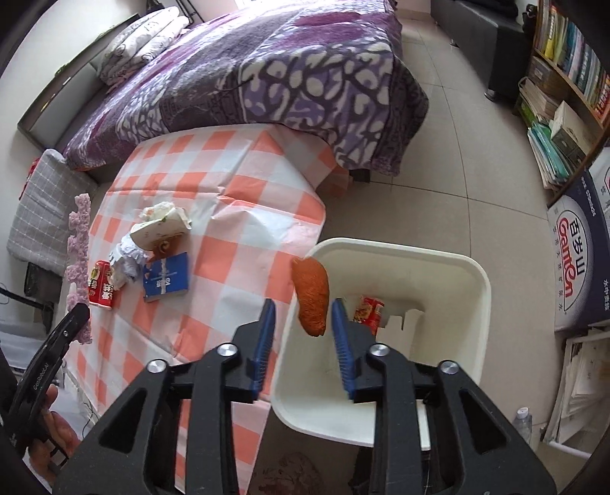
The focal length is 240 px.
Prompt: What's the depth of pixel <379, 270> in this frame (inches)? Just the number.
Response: 11.6

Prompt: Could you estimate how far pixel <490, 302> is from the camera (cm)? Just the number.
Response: 19.6

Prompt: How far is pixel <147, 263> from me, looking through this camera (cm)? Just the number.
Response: 30.2

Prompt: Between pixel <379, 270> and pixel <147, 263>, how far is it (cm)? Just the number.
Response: 33.9

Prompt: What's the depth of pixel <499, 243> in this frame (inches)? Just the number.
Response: 17.6

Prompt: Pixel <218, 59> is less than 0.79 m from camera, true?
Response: Yes.

